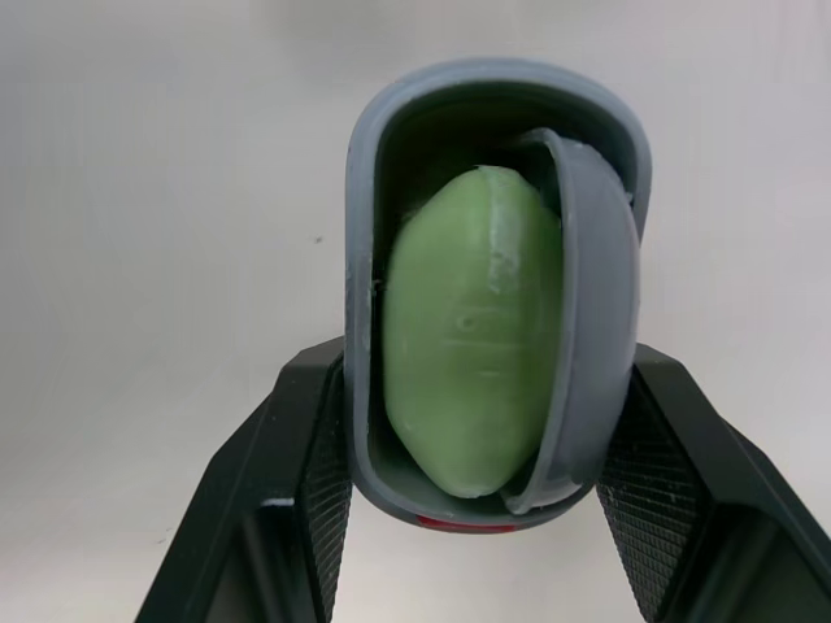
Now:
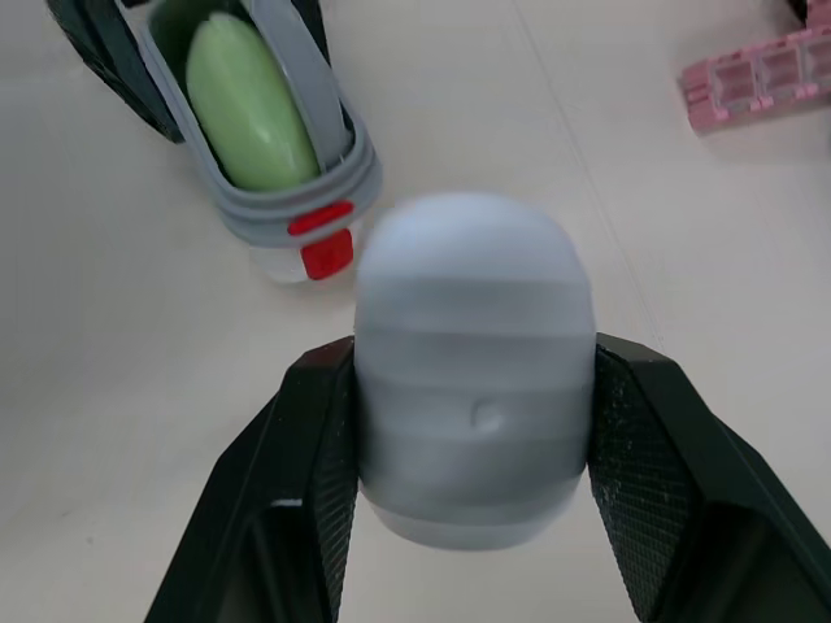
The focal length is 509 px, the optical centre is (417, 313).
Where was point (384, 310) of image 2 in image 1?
moved
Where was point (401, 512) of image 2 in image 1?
moved
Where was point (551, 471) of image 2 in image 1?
moved
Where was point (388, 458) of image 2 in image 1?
moved
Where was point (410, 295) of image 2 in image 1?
moved
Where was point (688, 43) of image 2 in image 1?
out of view
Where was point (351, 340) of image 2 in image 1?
on the gripper
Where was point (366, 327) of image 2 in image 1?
moved
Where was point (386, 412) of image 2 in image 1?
moved
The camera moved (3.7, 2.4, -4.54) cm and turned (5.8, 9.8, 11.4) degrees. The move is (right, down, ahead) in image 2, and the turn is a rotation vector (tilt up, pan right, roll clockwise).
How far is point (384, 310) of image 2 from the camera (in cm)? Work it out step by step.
Same point in image 1: it moved, so can't triangulate
Depth by eye ≈ 7.9 cm
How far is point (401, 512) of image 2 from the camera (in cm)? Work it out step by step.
Same point in image 1: it moved, so can't triangulate
Depth by eye ≈ 8.1 cm
